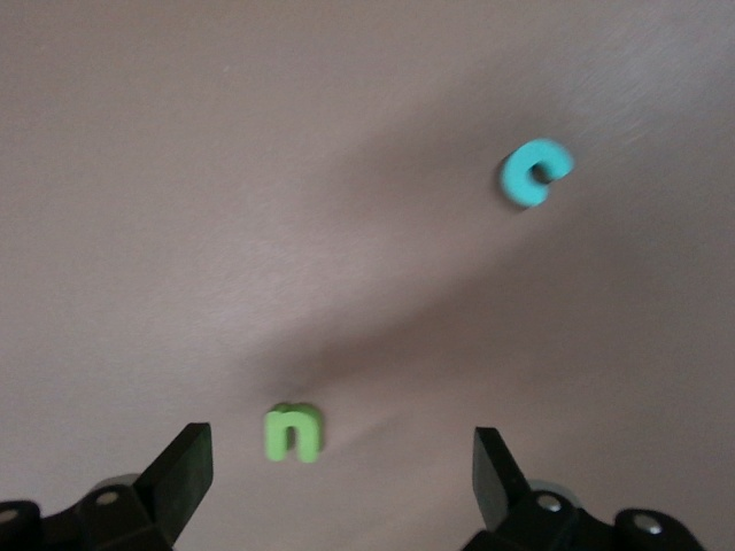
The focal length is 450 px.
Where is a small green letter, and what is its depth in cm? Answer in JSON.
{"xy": [292, 424], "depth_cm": 19.7}
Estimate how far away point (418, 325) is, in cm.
19.6
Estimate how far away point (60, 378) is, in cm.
20.8
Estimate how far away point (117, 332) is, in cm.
20.4
